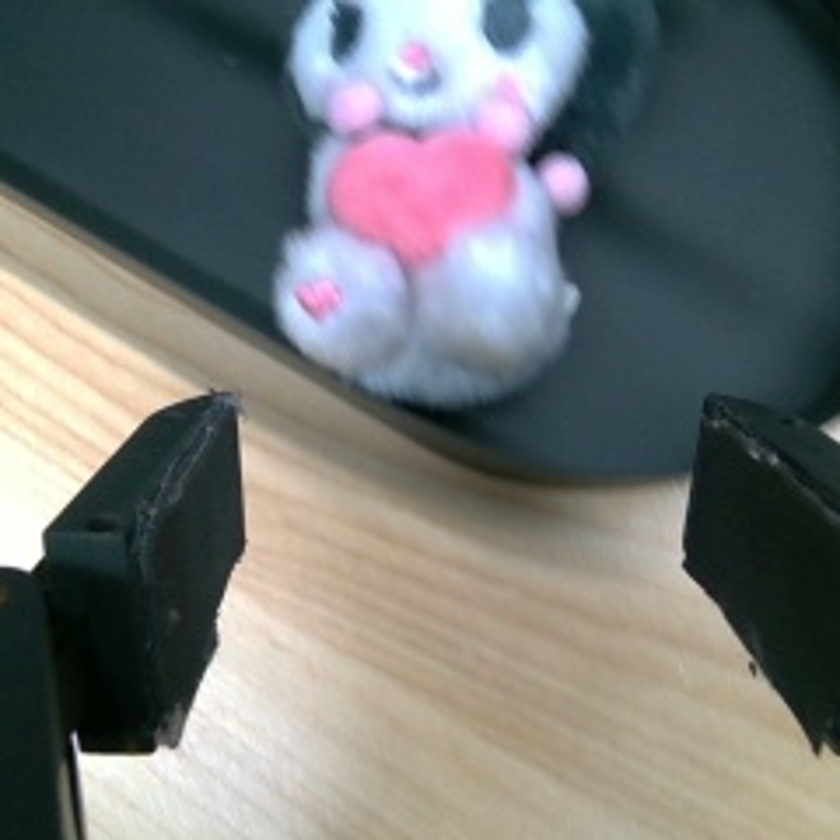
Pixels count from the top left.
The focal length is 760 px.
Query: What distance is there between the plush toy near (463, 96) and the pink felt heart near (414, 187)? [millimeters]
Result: About 22 mm apart.
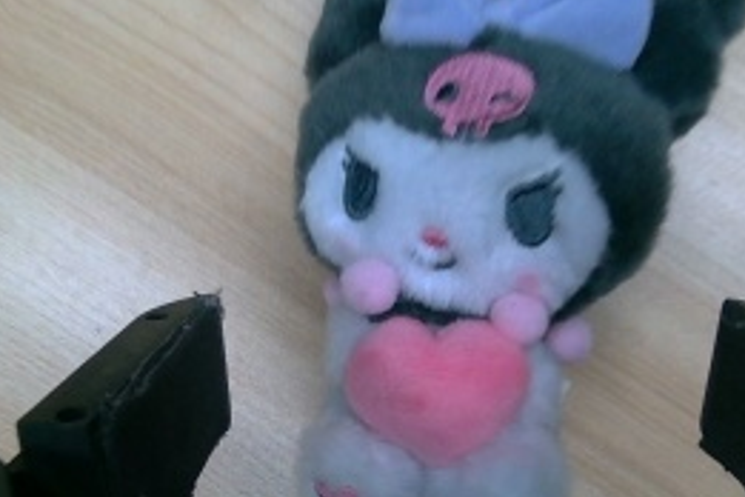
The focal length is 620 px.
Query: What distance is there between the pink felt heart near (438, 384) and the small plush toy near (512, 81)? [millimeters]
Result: About 53 mm apart.
